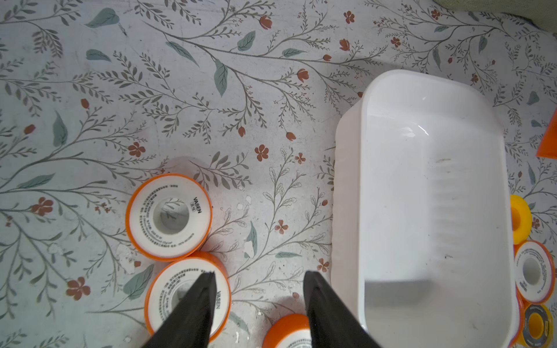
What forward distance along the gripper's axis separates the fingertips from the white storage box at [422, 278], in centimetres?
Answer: 8.6
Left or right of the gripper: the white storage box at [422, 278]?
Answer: right
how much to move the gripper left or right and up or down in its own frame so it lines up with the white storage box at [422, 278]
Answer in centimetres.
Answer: right: 18.1, down: 11.6
